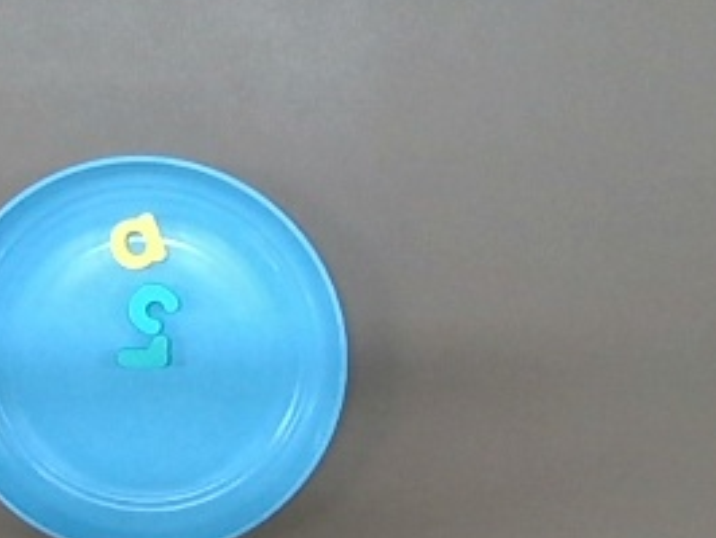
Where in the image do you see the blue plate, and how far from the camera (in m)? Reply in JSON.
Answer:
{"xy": [117, 474], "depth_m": 0.512}

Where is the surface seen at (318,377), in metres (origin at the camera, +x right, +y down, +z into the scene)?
(-0.020, 0.054, 0.511)

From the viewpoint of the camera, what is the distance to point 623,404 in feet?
1.814

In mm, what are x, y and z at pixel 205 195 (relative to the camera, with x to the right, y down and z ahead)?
(-74, -35, 502)

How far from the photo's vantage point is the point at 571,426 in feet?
1.806

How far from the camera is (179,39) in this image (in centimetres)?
50.3

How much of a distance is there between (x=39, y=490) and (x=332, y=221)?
199mm

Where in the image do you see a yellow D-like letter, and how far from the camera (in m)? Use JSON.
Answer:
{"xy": [138, 240], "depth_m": 0.504}

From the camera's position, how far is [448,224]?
531mm

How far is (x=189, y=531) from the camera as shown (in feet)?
1.673

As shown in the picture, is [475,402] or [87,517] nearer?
[87,517]

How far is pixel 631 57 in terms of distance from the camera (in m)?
0.534

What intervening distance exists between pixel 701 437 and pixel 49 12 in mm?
390

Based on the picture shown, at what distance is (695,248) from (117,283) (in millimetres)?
288

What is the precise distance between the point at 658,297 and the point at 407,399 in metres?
0.134

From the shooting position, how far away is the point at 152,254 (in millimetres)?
505

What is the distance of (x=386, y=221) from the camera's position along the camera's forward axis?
0.526m

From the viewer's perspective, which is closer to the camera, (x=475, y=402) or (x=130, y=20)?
(x=130, y=20)
